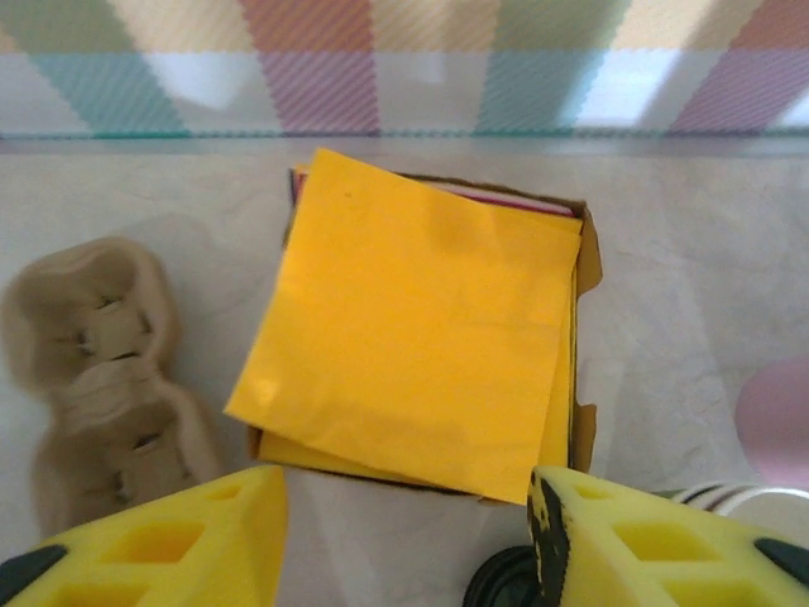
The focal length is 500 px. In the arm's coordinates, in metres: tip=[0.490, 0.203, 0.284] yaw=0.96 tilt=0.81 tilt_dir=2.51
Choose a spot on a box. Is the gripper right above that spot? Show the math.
Box: pixel (588, 267)
Going straight down, the gripper lands at: (398, 489)
Error right in the image: about 0.135 m
Error up in the image: about 0.146 m
Image right, in the arm's axes = (cos(yaw), sin(yaw)) = (cos(0.96), sin(0.96)) = (0.574, 0.819)
Image up, in the arm's axes = (-sin(yaw), cos(yaw)) = (-0.819, 0.574)
Move = error right * image right + error up * image up = 0.135 * (0.574, 0.819) + 0.146 * (-0.819, 0.574) = (-0.042, 0.194) m
Target = tip + move = (0.490, 0.203) + (-0.042, 0.194) = (0.448, 0.397) m
Distance to move = sqrt((-0.042)^2 + 0.194^2) = 0.198 m
Lined up (within 0.02 m)? 0.198 >= 0.02, so no
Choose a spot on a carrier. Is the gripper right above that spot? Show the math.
Carrier: pixel (101, 366)
Going straight down, the gripper lands at: (398, 489)
Error right in the image: about -0.189 m
Error up in the image: about 0.074 m
Image right, in the arm's axes = (cos(yaw), sin(yaw)) = (cos(0.96), sin(0.96)) = (0.574, 0.819)
Image up, in the arm's axes = (-sin(yaw), cos(yaw)) = (-0.819, 0.574)
Move = error right * image right + error up * image up = -0.189 * (0.574, 0.819) + 0.074 * (-0.819, 0.574) = (-0.169, -0.112) m
Target = tip + move = (0.490, 0.203) + (-0.169, -0.112) = (0.321, 0.091) m
Distance to move = sqrt((-0.169)^2 + (-0.112)^2) = 0.203 m
Lined up (within 0.02 m)? 0.203 >= 0.02, so no
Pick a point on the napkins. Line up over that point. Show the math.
Napkins: pixel (417, 342)
Going straight down, the gripper lands at: (398, 489)
Error right in the image: about 0.014 m
Error up in the image: about 0.095 m
Image right, in the arm's axes = (cos(yaw), sin(yaw)) = (cos(0.96), sin(0.96)) = (0.574, 0.819)
Image up, in the arm's axes = (-sin(yaw), cos(yaw)) = (-0.819, 0.574)
Move = error right * image right + error up * image up = 0.014 * (0.574, 0.819) + 0.095 * (-0.819, 0.574) = (-0.070, 0.066) m
Target = tip + move = (0.490, 0.203) + (-0.070, 0.066) = (0.420, 0.269) m
Distance to move = sqrt((-0.070)^2 + 0.066^2) = 0.096 m
Already lined up (within 0.02 m)? 0.096 >= 0.02, so no
